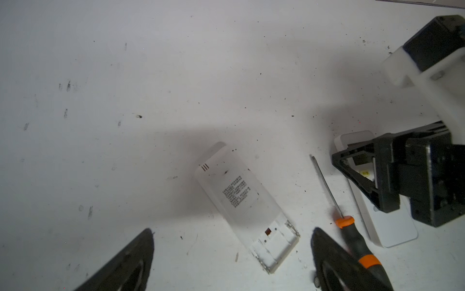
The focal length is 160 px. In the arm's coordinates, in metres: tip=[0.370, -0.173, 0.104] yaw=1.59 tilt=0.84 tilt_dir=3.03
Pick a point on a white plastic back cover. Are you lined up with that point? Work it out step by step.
White plastic back cover: at (239, 191)
Spot straight below the gripper: (218, 224)
Error right in the image: about 0.022 m
Error up in the image: about 0.031 m
Image right, in the arm's axes = (cos(yaw), sin(yaw)) = (cos(1.59), sin(1.59)) = (-0.019, 1.000)
Image up, in the arm's axes = (-sin(yaw), cos(yaw)) = (-1.000, -0.019)
Move = error right * image right + error up * image up = 0.022 * (-0.019, 1.000) + 0.031 * (-1.000, -0.019) = (-0.031, 0.021) m
New position = tip + move = (0.370, -0.173) + (-0.031, 0.021) = (0.339, -0.152) m
Length of the move = sqrt((-0.031)^2 + 0.021^2) = 0.037 m
Lined up (within 0.02 m)? 0.037 >= 0.02, so no
